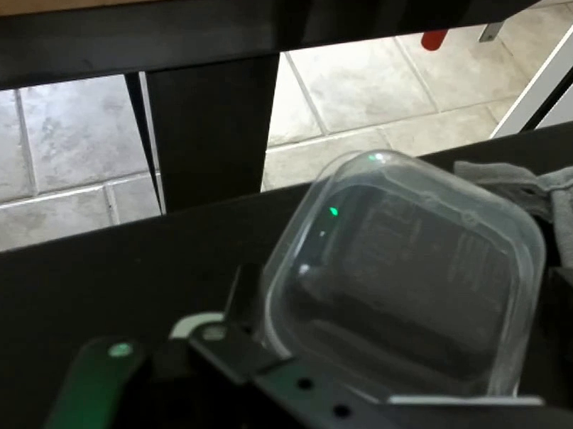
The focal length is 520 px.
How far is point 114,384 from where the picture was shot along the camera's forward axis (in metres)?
0.096

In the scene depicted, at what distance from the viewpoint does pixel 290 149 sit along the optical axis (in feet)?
3.601

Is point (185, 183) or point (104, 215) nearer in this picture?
point (185, 183)

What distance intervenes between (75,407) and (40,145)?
1.024 metres

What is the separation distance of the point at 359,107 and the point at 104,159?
555 millimetres

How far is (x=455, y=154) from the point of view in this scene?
21.9 centimetres

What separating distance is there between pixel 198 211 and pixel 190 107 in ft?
0.683

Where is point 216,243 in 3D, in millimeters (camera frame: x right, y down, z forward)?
(-25, 10, 186)

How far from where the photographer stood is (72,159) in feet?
3.272

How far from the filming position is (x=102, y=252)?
18.0 centimetres

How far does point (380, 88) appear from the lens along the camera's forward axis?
1.210 meters

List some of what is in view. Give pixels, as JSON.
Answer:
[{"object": "small lunchbox", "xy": [419, 252]}]

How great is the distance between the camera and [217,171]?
1.505 ft

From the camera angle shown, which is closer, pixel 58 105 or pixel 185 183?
pixel 185 183

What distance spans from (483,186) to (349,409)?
0.483ft

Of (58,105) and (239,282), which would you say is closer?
(239,282)

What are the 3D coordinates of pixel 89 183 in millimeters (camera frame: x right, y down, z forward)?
(-363, -57, 977)

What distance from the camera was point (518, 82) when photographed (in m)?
1.280
